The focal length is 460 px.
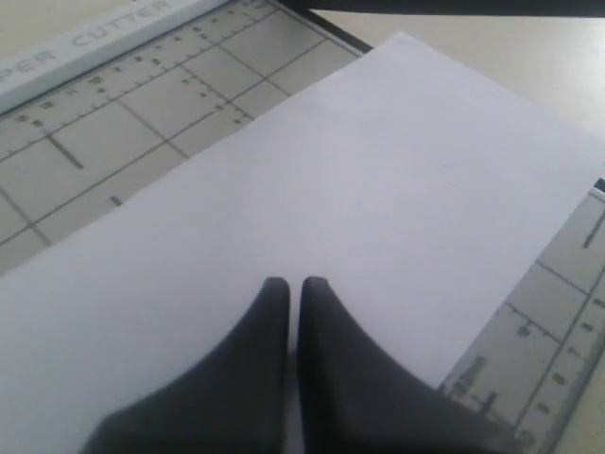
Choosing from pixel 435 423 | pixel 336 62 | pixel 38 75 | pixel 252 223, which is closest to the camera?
pixel 435 423

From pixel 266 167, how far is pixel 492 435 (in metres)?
0.125

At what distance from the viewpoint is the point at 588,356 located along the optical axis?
0.135 metres

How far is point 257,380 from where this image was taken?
0.069 meters

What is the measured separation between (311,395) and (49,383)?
7.5 centimetres

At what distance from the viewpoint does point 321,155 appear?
172 mm

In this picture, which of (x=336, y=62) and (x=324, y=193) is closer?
(x=324, y=193)

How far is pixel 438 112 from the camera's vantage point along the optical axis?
0.625ft

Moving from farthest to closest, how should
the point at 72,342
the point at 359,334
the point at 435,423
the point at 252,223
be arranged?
the point at 252,223
the point at 72,342
the point at 359,334
the point at 435,423

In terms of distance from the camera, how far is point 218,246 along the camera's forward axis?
147 millimetres

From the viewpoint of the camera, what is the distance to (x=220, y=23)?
0.713 ft

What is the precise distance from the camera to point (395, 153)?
0.175 metres

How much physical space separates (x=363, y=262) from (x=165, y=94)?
0.105m

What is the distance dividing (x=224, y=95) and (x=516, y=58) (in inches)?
5.40

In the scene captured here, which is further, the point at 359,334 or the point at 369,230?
the point at 369,230

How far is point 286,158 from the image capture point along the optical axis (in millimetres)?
170

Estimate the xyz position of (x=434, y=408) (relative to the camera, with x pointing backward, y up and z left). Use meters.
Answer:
(-0.061, -0.026, -0.017)

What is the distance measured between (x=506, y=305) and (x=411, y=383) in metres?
0.086

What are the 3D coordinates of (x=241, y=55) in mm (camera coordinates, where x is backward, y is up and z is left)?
(-205, 66, 26)

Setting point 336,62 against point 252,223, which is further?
point 336,62

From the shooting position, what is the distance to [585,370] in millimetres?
133

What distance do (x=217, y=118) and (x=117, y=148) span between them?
0.126ft

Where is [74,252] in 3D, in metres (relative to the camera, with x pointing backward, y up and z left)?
(-0.143, -0.014, 0.069)
